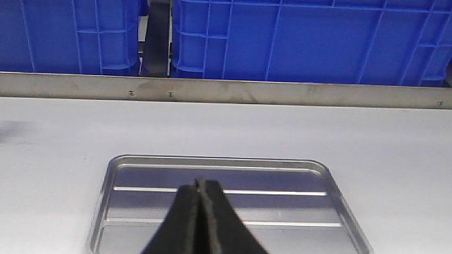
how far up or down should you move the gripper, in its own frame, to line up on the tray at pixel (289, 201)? down: 16 centimeters
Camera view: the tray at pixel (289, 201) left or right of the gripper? right
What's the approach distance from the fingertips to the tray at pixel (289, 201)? roughly 25 centimeters
